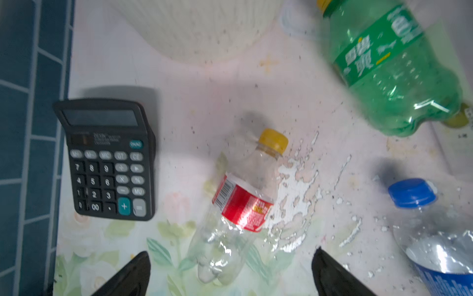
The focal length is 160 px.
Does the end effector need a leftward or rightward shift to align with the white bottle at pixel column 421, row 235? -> right
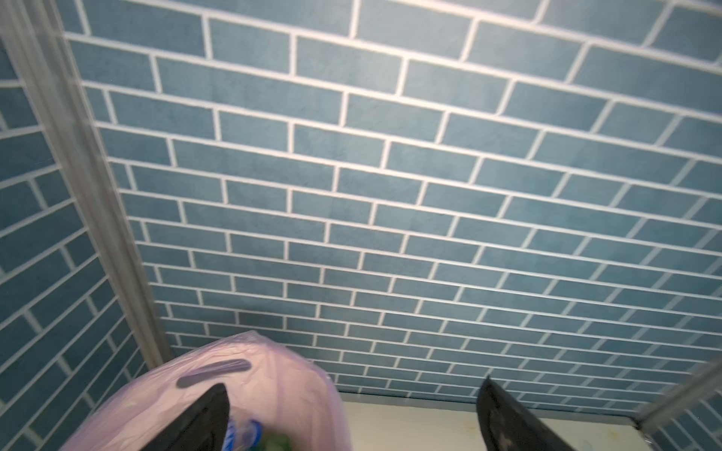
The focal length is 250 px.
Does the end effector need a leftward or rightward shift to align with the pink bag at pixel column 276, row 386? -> left
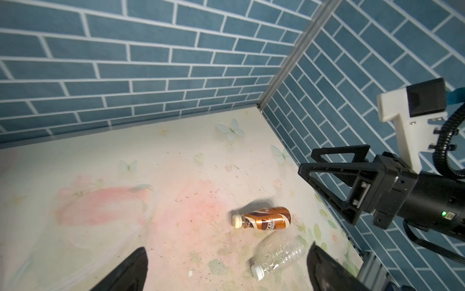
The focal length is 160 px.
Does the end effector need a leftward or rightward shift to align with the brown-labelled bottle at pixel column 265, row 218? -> right
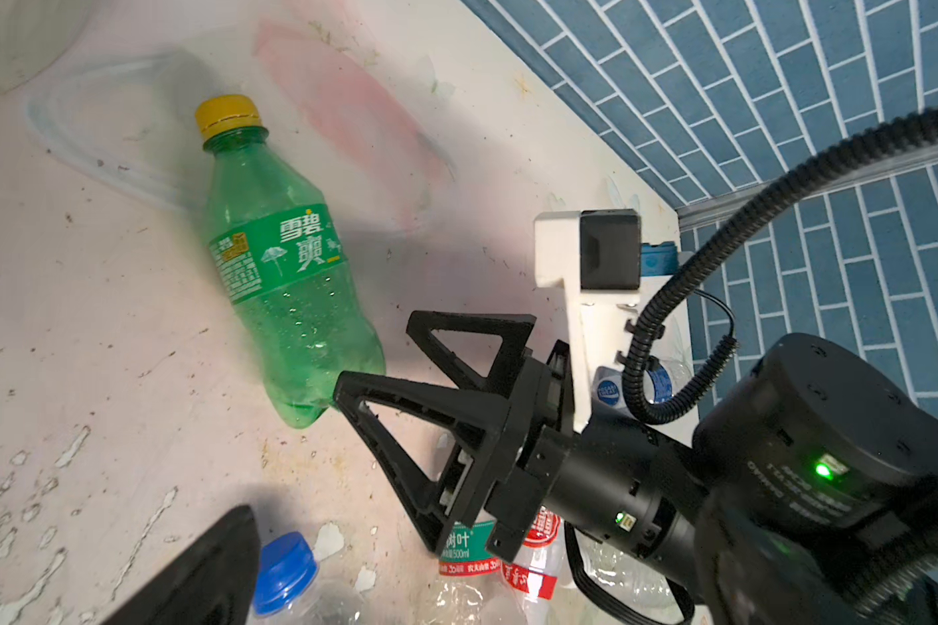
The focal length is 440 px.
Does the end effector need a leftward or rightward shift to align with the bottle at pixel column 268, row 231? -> left
